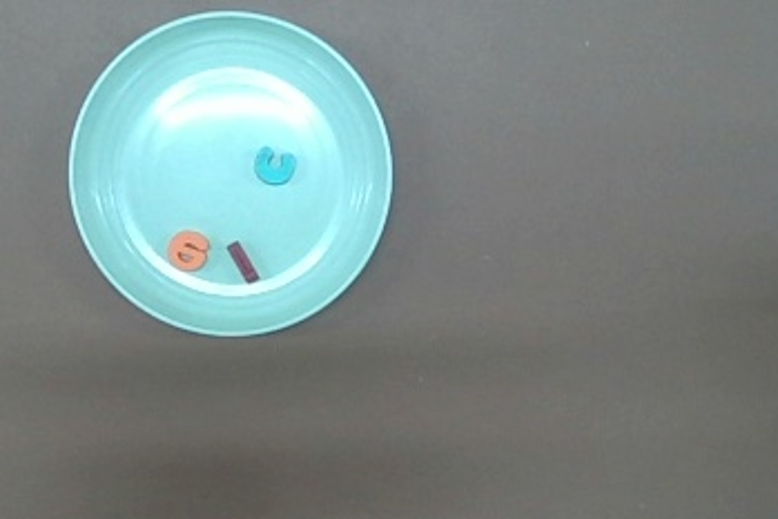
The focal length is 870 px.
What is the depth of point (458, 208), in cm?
55.6
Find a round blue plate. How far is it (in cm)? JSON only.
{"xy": [210, 90], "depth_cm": 53.9}
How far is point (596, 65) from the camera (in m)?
0.544
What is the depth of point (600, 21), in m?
0.540
